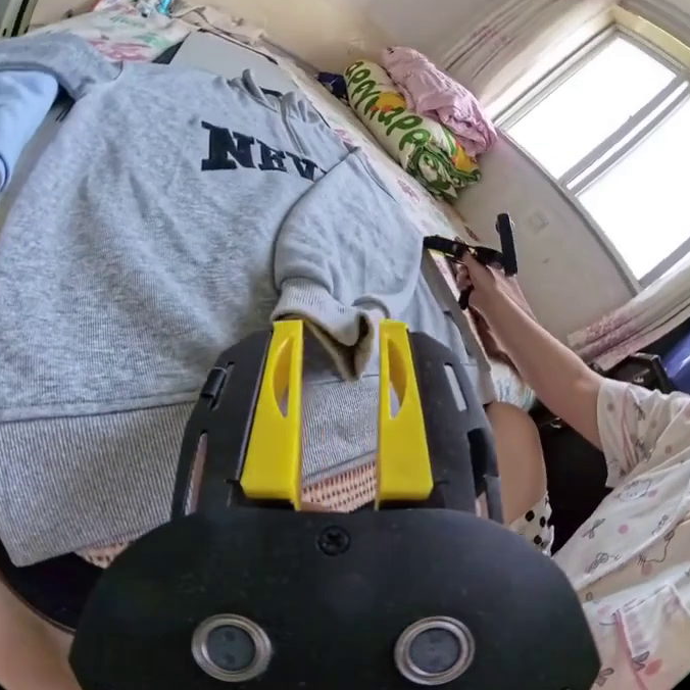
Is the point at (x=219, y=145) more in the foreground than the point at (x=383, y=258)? Yes
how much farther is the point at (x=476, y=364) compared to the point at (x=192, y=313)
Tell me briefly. That's about 31.4 cm.
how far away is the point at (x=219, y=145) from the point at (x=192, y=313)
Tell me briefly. Around 27.4 cm.
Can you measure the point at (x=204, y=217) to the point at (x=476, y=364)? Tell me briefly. I get 49.0 cm.
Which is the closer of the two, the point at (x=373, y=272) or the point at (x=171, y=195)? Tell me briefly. The point at (x=171, y=195) is nearer the lens.
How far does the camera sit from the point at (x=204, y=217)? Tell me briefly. About 23.7 cm from the camera.
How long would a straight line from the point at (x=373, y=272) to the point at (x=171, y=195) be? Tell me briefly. Just about 26.2 cm.
